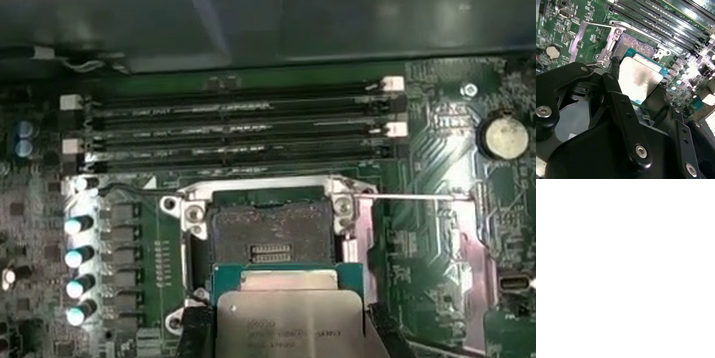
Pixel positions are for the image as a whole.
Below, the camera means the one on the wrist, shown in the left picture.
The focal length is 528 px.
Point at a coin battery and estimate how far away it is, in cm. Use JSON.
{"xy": [501, 137], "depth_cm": 24.5}
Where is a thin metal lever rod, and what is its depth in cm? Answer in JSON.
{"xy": [396, 196], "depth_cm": 24.7}
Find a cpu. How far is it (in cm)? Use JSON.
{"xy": [287, 344], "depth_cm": 15.1}
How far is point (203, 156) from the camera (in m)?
0.25
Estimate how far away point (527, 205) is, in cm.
24.8
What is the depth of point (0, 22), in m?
0.17
